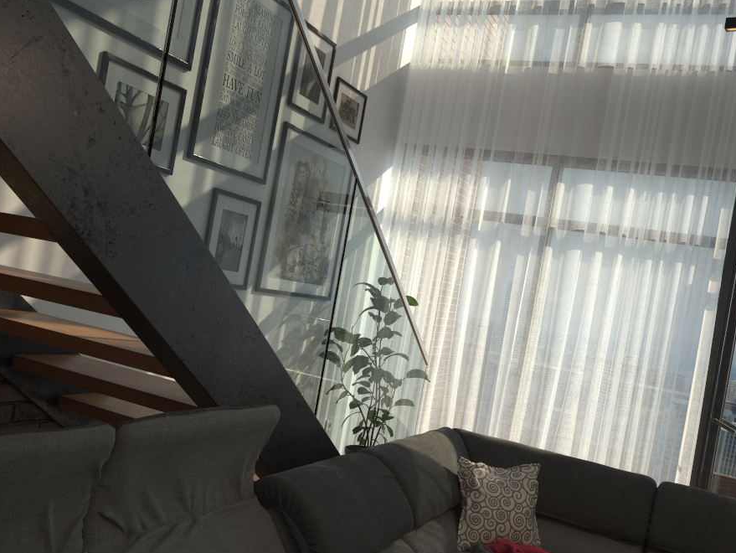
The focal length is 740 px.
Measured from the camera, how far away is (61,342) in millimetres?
2453

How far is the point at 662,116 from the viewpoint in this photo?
4657mm

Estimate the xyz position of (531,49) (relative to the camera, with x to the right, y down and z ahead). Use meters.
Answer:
(1.14, -1.58, 5.17)

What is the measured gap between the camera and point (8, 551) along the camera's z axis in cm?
144

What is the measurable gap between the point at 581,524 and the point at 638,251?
2.14 m

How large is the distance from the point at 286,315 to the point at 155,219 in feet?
2.48

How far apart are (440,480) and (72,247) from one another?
1.84 m

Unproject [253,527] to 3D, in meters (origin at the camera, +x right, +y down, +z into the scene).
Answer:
(-0.32, 0.69, 2.05)

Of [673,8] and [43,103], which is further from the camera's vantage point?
[673,8]

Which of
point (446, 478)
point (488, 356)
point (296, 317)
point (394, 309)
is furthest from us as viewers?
point (488, 356)

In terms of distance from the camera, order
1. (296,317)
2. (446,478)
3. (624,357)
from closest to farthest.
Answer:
(296,317) < (446,478) < (624,357)

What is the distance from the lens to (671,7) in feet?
15.5

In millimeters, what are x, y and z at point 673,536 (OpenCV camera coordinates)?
(1221, 1038, 2921)

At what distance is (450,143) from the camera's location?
5268 mm

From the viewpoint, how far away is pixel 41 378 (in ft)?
9.98

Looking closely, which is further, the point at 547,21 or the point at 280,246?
the point at 547,21

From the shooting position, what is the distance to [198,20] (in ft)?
6.23

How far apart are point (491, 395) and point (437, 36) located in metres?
2.59

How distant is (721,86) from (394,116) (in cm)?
221

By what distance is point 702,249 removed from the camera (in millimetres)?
4480

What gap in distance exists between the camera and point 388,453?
2808 millimetres

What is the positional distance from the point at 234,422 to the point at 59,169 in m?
0.78
